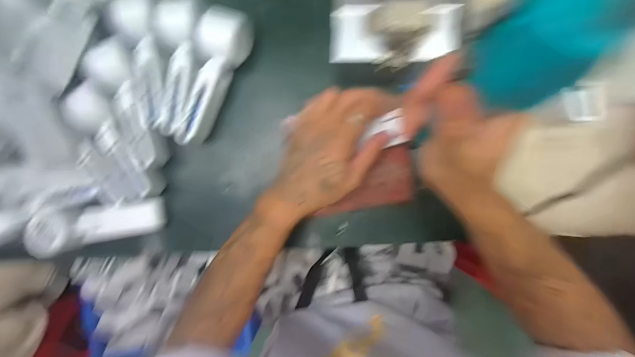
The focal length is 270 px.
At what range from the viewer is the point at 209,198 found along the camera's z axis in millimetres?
428

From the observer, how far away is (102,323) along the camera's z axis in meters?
0.800

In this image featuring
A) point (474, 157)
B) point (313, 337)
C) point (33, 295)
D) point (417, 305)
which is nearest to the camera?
point (474, 157)

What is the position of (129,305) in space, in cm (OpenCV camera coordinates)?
(-50.3, 34.0, 71.9)

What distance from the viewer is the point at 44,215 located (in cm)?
36.0

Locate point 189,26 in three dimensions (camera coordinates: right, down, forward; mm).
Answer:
(-154, -183, 323)

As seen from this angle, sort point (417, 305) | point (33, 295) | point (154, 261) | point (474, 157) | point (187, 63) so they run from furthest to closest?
point (33, 295) > point (154, 261) > point (417, 305) > point (187, 63) > point (474, 157)

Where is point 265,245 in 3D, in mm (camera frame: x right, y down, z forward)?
(-57, 75, 299)

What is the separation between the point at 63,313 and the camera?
0.839 m

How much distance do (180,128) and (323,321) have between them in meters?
0.351

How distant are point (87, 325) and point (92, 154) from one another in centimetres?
79.0

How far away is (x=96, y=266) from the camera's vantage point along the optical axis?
724mm

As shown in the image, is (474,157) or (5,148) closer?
(474,157)

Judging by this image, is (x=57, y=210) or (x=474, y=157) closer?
(x=474, y=157)

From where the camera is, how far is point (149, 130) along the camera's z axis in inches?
13.85

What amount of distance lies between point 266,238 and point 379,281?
11.40 inches

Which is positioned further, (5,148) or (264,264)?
(5,148)

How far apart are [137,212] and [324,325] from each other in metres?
0.316

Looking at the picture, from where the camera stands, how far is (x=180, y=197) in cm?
39.1

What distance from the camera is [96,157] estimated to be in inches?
13.88

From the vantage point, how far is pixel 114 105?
1.134 feet

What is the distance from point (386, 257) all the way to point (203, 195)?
35.6cm

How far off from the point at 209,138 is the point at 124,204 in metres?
0.143
